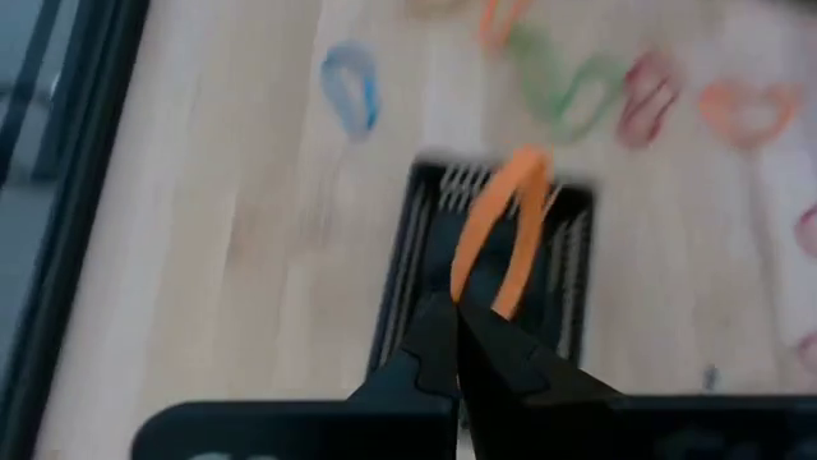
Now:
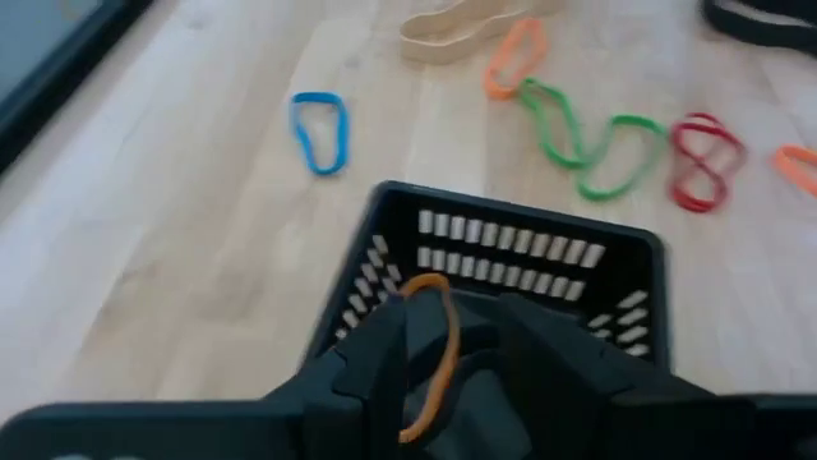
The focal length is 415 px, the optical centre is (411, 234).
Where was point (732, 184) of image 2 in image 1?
[664, 122]
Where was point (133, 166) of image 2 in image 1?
[208, 131]
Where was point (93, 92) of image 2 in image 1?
[146, 59]
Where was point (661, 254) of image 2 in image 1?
[593, 201]
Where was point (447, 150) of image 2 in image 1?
[453, 101]
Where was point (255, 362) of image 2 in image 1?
[341, 273]
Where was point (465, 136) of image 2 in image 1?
[466, 87]
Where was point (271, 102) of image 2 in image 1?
[303, 62]
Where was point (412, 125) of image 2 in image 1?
[423, 79]
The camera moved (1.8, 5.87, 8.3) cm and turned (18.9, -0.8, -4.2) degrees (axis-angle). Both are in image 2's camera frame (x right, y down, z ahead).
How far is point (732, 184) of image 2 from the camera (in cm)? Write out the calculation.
In image 1: (664, 122)
Lens distortion: small
Corrected for the turn = (664, 122) rotated by (-18.9, 0.8, 4.2) degrees = (668, 280)
Disparity in y = 280 - 184 = 96 px
Pixels from centre = 280 - 234 = 46 px
Depth = (focal length · move down - pixels from centre · move ahead) / disparity = (415 · 5.87 - 46 · 8.3) / 96 = (2436.05 - 381.8) / 96 = 2054.25 / 96 = 21.4 cm
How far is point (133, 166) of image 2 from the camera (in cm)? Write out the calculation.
In image 1: (208, 131)
Lens distortion: small
Corrected for the turn = (208, 131) rotated by (-18.9, 0.8, 4.2) degrees = (224, 256)
Disparity in x = 224 - 133 = 91 px
Pixels from centre = 224 - 411 = -187 px
Depth = (focal length · move right - pixels from centre · move ahead) / disparity = (415 · 1.8 - (-187) · 8.3) / 91 = (747 - (-1552.1)) / 91 = 2299.1 / 91 = 25.3 cm
